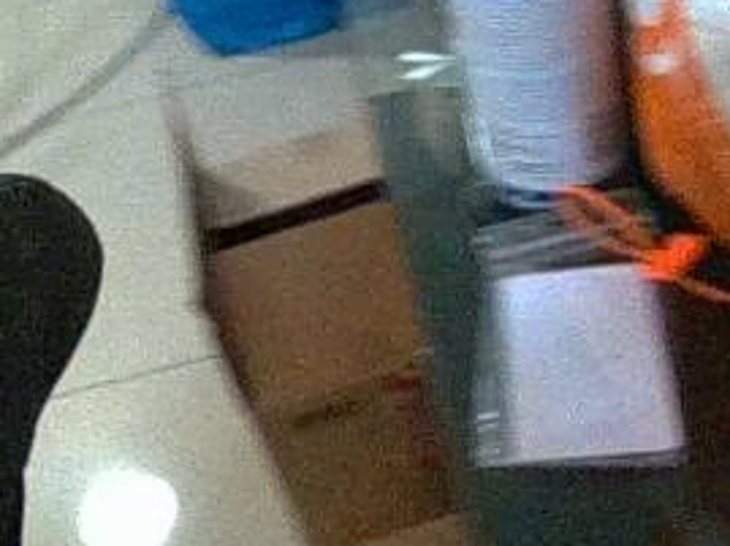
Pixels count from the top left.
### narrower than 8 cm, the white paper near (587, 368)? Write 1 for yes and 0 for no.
1

